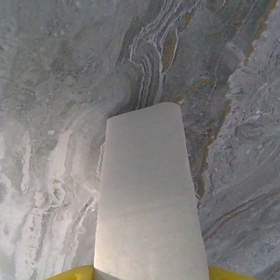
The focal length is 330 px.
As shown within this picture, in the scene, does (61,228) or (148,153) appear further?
(61,228)

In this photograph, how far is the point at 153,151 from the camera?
11.2cm

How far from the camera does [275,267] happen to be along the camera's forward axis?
27.2cm

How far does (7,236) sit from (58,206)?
3.1 cm

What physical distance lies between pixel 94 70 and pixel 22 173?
56mm

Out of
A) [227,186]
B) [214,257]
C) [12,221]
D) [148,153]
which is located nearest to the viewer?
[148,153]

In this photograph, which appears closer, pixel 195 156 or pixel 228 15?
pixel 228 15

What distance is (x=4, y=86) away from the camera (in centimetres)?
12.0

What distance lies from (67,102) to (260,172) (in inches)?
4.67

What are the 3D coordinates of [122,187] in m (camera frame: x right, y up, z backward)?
(-0.005, -0.015, -0.101)

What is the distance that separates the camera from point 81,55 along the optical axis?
0.121 metres

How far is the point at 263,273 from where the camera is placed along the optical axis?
273 mm

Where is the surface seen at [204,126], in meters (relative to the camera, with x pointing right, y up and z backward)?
(0.030, 0.006, -0.156)

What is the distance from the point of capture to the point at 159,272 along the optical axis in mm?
77

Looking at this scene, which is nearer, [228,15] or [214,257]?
[228,15]

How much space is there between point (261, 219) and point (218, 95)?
11.4 centimetres

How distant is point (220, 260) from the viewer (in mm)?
239

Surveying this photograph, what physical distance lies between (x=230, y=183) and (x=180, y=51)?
91mm

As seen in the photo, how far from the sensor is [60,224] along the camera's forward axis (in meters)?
0.170

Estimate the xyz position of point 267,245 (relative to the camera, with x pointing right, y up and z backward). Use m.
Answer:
(0.098, -0.081, -0.245)

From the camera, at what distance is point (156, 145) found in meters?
0.114

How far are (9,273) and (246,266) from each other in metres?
0.178

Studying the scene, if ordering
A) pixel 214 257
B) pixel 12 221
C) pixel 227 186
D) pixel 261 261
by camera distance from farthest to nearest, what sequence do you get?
pixel 261 261, pixel 214 257, pixel 227 186, pixel 12 221
